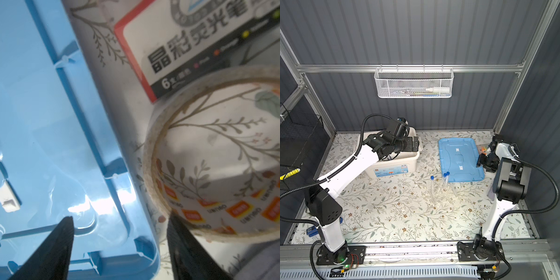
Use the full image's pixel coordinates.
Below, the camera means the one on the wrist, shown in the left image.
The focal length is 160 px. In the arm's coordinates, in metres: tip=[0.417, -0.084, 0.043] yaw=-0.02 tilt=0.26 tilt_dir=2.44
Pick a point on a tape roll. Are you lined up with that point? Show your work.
Tape roll: pixel (244, 155)
Where the gripper would land: (127, 192)
Gap right in the picture ≈ 0.073 m
Gap up in the picture ≈ 0.037 m
Picture right, in the arm's axes = (cos(yaw), sin(yaw)) = (cos(-0.02), sin(-0.02)) = (1.000, -0.020)
Picture up, in the arm's axes = (-sin(yaw), cos(yaw)) = (0.020, 1.000)
Move = gap right · picture right + gap up · picture up = 0.073 · (1.000, -0.020) + 0.037 · (0.020, 1.000) = (0.074, 0.036) m
Goal = tip + move = (0.417, -0.084) + (0.074, 0.036) = (0.491, -0.048) m
Distance to move = √(0.074² + 0.036²) = 0.082 m
Lined up (within 0.02 m)? 0.082 ≥ 0.02, so no
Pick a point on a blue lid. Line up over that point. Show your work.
Blue lid: pixel (1, 121)
Where the gripper would land: (127, 192)
Gap right in the picture ≈ -0.096 m
Gap up in the picture ≈ 0.051 m
Picture right, in the arm's axes = (cos(yaw), sin(yaw)) = (cos(-0.02), sin(-0.02)) = (1.000, -0.020)
Picture up, in the arm's axes = (-sin(yaw), cos(yaw)) = (0.020, 1.000)
Move = gap right · picture right + gap up · picture up = -0.096 · (1.000, -0.020) + 0.051 · (0.020, 1.000) = (-0.095, 0.053) m
Goal = tip + move = (0.417, -0.084) + (-0.095, 0.053) = (0.322, -0.031) m
Distance to move = √((-0.095)² + 0.053²) = 0.109 m
Lined up before the move (within 0.02 m)? 0.109 ≥ 0.02, so no
